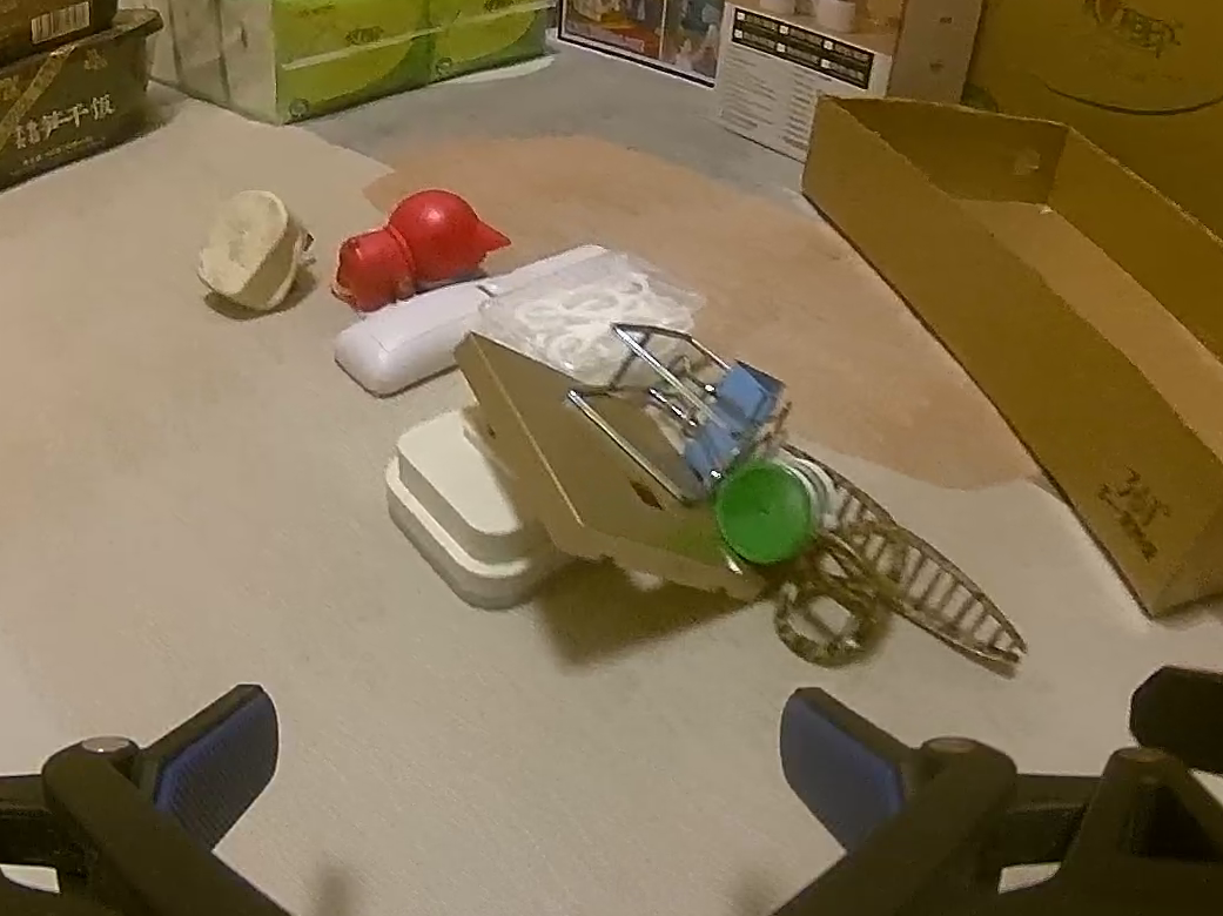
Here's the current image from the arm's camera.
### How far from the camera would you say the red figurine at (434, 236) is? Roughly is fine.
around 36 centimeters

### Find the depth of the tan box at (1151, 453). Roughly is fine.
around 25 centimeters

### Report the longest visible dimension of the red figurine at (434, 236). Roughly is fine.
around 7 centimeters

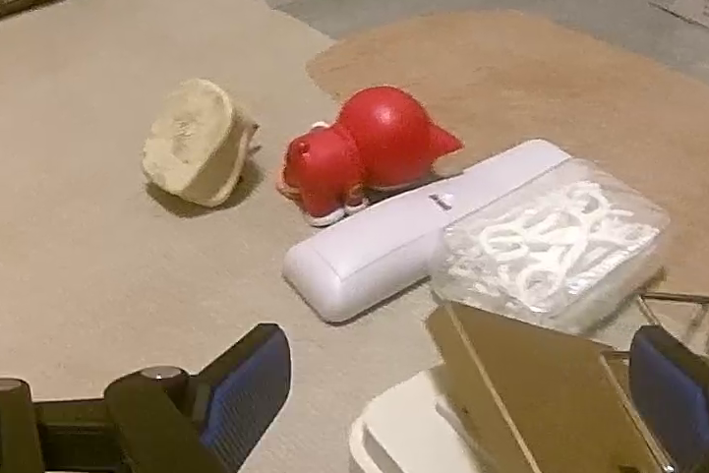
### How far from the camera would you say the red toy at (381, 142) is? Roughly is fine.
around 30 centimeters

### Report the longest visible dimension of the red toy at (381, 142). Roughly is fine.
around 6 centimeters

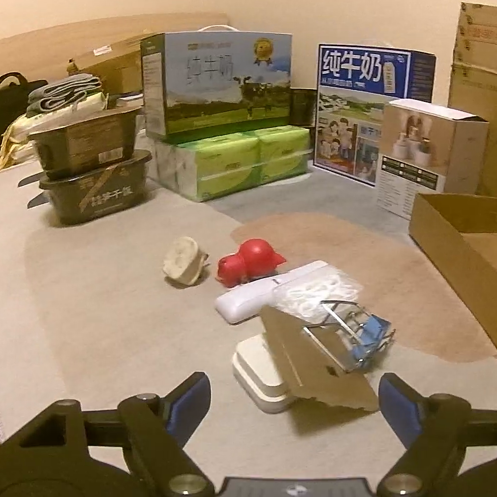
### How far from the camera would you say the red toy at (255, 261) is? Roughly is fine.
around 39 centimeters

